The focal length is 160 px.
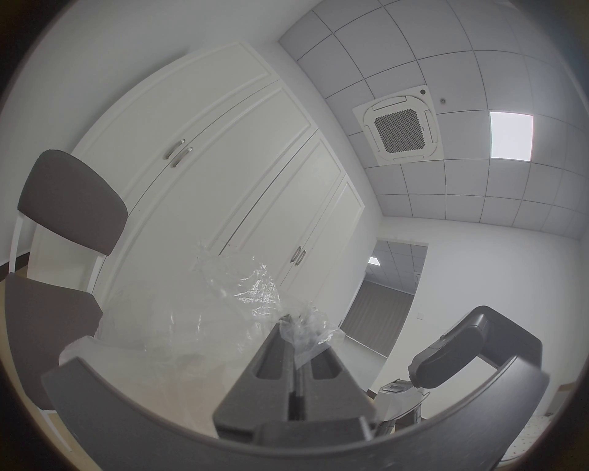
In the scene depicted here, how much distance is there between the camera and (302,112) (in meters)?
0.83

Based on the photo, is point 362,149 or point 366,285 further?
point 366,285

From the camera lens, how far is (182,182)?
53.4 cm

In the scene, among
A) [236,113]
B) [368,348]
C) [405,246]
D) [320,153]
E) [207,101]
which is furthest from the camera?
[368,348]

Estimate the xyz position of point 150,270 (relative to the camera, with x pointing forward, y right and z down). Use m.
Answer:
(0.490, -0.569, 0.137)

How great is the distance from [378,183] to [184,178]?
2.71 m

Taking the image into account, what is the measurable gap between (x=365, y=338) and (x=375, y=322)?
0.79 metres

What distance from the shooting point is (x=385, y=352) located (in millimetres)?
4804

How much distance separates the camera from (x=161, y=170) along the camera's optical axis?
18.58 inches

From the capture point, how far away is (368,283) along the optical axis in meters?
7.01

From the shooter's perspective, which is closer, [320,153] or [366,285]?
[320,153]

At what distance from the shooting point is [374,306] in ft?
20.28

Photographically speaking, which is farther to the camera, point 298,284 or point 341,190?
point 341,190

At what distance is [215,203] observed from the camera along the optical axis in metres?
0.63

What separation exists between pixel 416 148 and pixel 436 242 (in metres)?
1.52

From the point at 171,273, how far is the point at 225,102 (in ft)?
2.60

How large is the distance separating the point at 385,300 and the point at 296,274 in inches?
270.29

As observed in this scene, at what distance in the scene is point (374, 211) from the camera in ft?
8.87

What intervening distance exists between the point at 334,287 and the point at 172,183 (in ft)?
7.21

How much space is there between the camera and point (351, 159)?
2121 millimetres

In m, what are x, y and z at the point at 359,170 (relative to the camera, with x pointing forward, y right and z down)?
(2.273, 1.023, -1.033)

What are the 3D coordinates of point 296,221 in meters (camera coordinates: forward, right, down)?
(0.907, 0.015, -0.085)

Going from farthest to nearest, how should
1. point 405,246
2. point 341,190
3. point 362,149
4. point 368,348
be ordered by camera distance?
point 368,348, point 405,246, point 362,149, point 341,190
